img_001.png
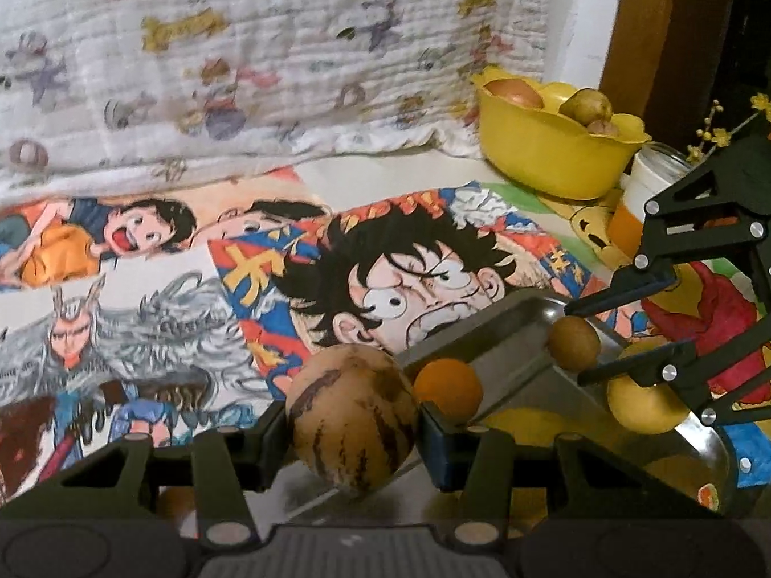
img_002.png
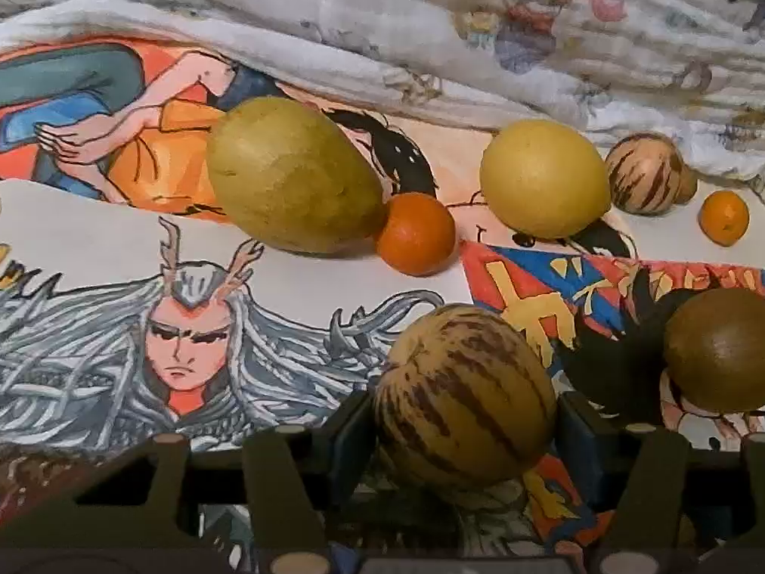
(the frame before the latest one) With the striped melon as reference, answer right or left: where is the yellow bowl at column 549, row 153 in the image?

right

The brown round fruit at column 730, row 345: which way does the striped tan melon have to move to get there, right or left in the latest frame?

right

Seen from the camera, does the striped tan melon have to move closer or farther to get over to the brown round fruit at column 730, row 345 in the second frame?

farther

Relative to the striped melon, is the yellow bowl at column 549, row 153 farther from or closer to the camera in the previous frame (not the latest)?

farther

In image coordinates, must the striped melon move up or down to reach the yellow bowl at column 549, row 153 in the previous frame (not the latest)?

up

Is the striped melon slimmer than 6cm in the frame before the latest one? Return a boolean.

true

